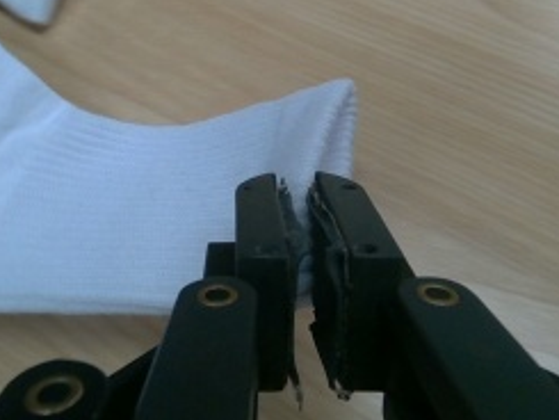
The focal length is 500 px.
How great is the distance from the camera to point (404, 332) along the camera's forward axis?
0.07 metres

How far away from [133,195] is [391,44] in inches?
4.29

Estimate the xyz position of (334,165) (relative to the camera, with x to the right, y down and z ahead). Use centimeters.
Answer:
(1.4, -1.1, 12.7)

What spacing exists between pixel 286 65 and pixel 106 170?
7.8 centimetres

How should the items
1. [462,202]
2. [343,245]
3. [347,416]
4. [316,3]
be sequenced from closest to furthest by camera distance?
[343,245] < [347,416] < [462,202] < [316,3]

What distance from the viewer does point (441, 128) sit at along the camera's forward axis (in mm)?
165

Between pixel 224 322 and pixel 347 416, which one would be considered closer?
pixel 224 322

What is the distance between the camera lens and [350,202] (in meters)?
0.09

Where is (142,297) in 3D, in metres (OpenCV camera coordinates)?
(-0.032, 0.020, 0.115)

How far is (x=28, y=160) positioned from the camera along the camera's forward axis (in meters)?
0.15

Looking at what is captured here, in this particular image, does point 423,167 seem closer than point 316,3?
Yes

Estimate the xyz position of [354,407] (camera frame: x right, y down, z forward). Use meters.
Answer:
(0.019, 0.051, 0.133)

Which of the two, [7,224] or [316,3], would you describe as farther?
[316,3]

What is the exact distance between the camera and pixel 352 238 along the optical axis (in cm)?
7.9

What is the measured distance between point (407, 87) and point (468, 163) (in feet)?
0.11

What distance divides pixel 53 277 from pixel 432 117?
126mm

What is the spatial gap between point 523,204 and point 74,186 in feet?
0.44

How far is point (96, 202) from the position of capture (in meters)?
0.14

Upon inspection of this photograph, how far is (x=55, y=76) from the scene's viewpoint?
191mm

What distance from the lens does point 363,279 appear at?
0.07m

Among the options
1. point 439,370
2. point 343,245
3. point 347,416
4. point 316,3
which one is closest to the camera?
point 439,370

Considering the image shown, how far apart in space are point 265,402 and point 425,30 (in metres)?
0.14

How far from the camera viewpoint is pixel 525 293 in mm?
141
